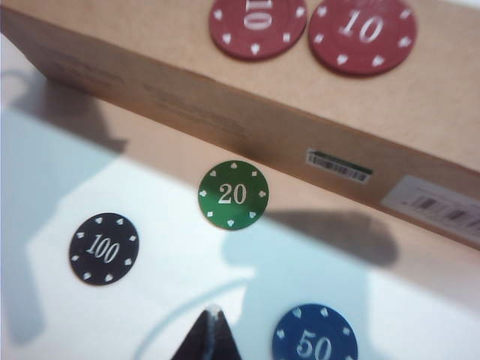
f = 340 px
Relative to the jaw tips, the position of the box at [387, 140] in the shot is higher.
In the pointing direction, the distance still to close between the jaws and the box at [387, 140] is 44 mm.
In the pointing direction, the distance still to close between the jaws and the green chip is 93 mm.
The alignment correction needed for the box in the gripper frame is 56 mm to the right and 33 mm up.
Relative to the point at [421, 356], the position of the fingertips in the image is higher.
